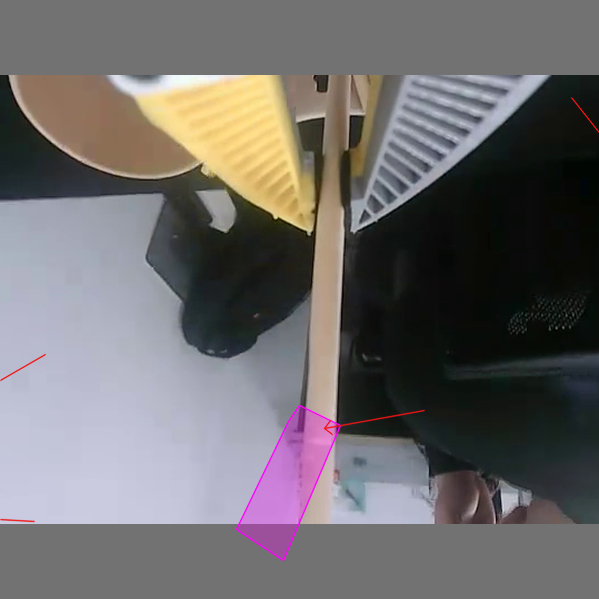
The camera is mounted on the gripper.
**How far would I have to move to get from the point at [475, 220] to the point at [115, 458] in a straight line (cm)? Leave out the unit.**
95.1

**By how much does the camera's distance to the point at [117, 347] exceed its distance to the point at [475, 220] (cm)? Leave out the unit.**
61.4

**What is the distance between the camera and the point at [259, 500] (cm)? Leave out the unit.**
187.4

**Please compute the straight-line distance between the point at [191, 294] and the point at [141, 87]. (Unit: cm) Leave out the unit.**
150.3

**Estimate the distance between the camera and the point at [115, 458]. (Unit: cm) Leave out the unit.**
112.0

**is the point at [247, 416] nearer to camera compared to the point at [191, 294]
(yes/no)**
No

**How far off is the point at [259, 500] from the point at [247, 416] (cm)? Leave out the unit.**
32.3

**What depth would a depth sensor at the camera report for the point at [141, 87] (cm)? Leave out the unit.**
7.6

